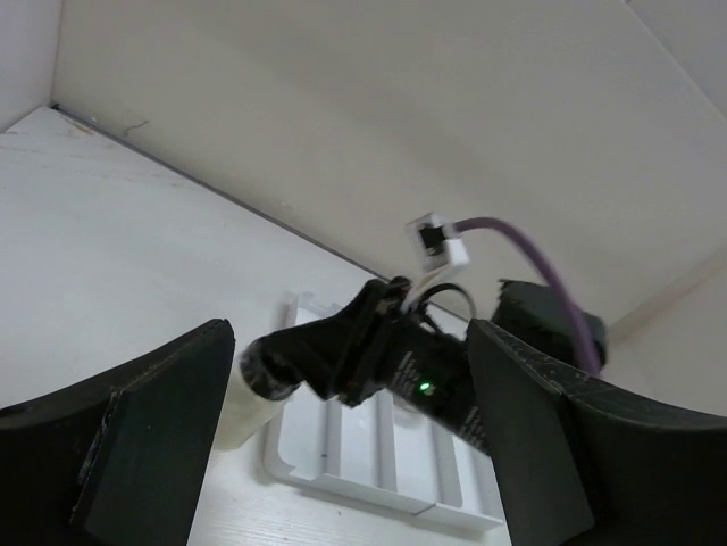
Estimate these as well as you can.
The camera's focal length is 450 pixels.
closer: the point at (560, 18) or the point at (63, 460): The point at (63, 460).
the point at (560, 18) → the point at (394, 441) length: 613 mm.
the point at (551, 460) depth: 87 mm.
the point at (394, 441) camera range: 609 mm.
